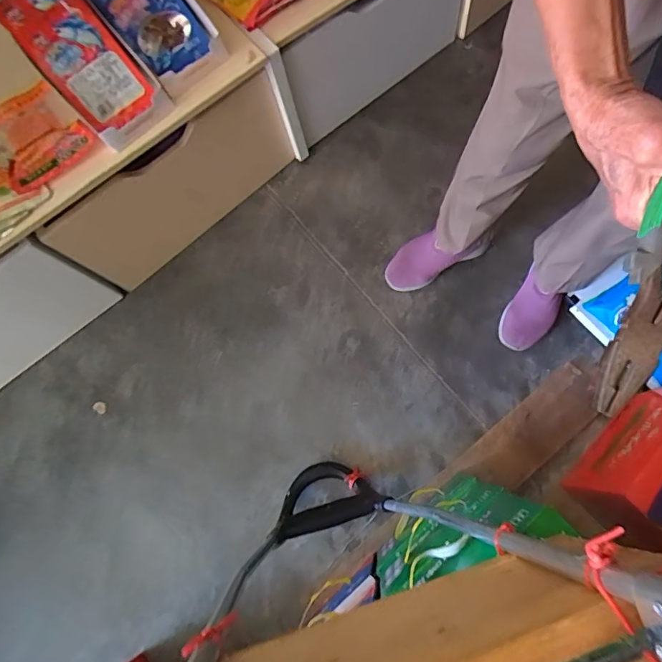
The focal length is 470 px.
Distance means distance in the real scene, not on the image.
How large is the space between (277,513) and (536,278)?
0.67 metres

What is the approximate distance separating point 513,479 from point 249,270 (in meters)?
0.69

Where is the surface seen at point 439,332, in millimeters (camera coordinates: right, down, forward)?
(233, 1, 979)

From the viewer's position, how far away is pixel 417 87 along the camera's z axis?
3.662 feet

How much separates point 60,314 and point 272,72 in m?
0.63

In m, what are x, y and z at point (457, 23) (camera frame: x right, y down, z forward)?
(0.309, -0.743, 1.077)

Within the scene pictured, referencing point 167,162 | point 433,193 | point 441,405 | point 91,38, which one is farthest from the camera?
point 433,193

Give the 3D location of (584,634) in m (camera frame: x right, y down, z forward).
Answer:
(0.131, 0.155, 0.237)

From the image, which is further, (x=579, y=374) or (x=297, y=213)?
(x=297, y=213)

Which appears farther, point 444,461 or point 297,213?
point 297,213

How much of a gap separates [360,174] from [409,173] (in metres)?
0.11

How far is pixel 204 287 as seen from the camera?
3.417 feet

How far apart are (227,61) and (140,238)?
1.308 feet

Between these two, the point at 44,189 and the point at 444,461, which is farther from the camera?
the point at 444,461

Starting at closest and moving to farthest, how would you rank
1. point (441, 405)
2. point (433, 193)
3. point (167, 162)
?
point (167, 162)
point (441, 405)
point (433, 193)

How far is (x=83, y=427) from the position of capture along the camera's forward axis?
1.03 meters

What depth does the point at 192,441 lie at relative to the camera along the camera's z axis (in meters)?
0.99

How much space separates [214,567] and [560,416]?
2.332ft

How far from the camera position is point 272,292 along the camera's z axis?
1.03 metres

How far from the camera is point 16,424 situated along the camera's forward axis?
106.1cm

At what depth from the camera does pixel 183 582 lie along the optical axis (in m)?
0.91

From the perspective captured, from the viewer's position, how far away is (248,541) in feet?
2.93

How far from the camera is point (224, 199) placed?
1018 mm
